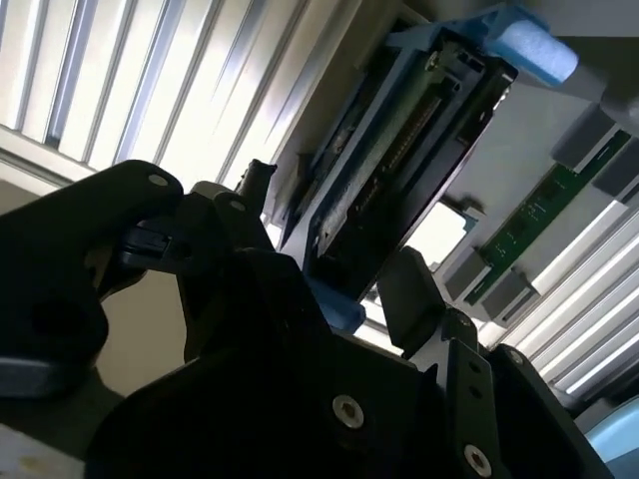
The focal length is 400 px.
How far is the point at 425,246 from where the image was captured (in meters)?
0.26

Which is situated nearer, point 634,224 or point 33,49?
point 33,49

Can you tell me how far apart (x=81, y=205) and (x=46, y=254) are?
0.68 inches

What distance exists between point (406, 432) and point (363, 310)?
0.136ft

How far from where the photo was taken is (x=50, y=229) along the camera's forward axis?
7.3cm

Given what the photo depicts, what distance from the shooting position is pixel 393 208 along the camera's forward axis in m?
0.10

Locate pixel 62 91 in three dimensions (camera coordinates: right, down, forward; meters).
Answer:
(-0.155, -0.089, 0.237)

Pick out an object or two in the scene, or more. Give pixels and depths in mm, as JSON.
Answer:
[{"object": "disk", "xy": [399, 150], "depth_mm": 93}]

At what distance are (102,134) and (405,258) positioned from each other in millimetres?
210

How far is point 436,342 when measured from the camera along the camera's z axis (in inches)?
4.27

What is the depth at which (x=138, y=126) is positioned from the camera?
24.6cm

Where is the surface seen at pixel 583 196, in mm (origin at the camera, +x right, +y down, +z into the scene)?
(173, -27, 255)

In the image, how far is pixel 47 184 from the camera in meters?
0.27

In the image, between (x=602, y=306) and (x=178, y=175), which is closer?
(x=178, y=175)

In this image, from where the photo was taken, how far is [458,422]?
74 millimetres

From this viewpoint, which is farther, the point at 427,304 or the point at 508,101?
the point at 508,101

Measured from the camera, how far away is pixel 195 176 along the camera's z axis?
10.29 inches

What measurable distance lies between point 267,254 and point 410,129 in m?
0.04
